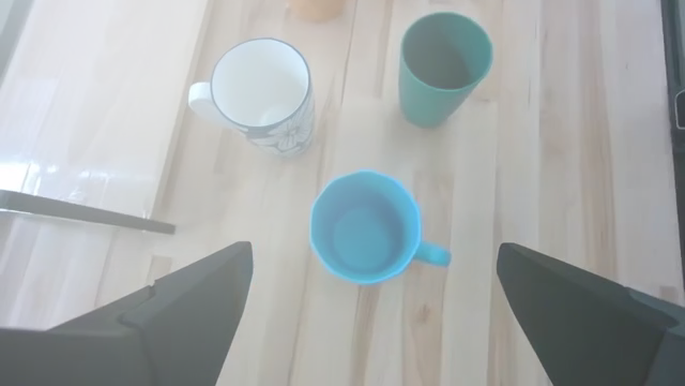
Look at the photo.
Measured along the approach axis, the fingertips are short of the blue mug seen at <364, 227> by 0.228 meters.
